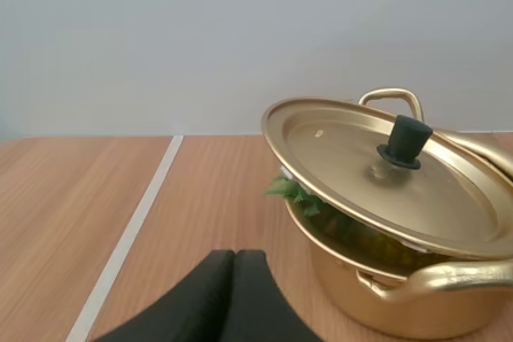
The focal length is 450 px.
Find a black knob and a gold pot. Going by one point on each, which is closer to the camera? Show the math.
Black knob: pixel (410, 134), depth: about 25.3 cm
Gold pot: pixel (451, 289), depth: about 18.6 cm
Comparison: 18.6 < 25.3
Closer to the camera: gold pot
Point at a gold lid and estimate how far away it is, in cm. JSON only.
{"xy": [453, 207], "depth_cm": 25.0}
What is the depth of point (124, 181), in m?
0.422
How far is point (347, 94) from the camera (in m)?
0.464
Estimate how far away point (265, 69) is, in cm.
45.4
